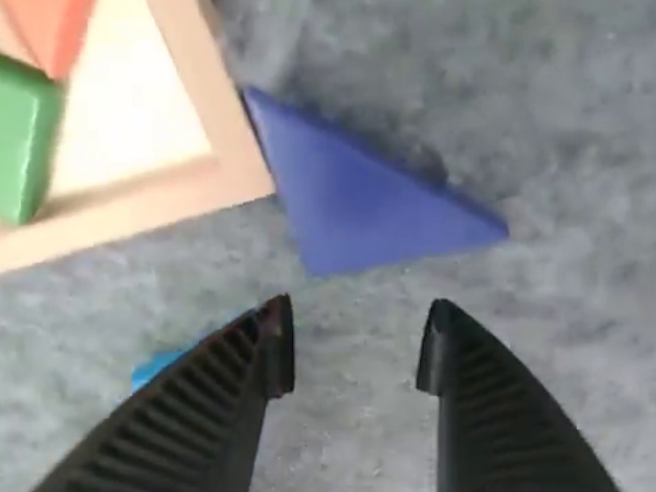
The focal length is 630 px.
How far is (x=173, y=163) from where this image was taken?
141 millimetres

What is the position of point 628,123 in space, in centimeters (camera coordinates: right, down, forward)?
(6.3, -2.6, 13.2)

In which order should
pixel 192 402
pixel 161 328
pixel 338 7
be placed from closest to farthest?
1. pixel 192 402
2. pixel 338 7
3. pixel 161 328

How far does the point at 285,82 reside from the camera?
13.2 cm

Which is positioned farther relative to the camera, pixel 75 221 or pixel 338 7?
pixel 75 221

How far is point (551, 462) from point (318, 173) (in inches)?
2.87

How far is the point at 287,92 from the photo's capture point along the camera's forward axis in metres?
0.133

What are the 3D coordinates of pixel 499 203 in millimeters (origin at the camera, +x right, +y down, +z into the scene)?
(39, -10, 143)

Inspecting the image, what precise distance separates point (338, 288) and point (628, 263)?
0.226 feet

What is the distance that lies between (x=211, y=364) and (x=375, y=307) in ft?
0.211

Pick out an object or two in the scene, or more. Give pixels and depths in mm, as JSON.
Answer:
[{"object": "dark blue-purple triangle", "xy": [360, 202], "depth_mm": 138}]

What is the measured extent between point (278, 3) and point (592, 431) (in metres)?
0.140

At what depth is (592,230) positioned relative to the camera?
5.72 inches

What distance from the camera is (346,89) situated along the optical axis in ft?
0.433

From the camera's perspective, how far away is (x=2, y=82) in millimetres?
127

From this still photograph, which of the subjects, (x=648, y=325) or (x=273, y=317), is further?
(x=648, y=325)

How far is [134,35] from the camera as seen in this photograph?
127 mm

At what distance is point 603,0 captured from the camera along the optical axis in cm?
12.0
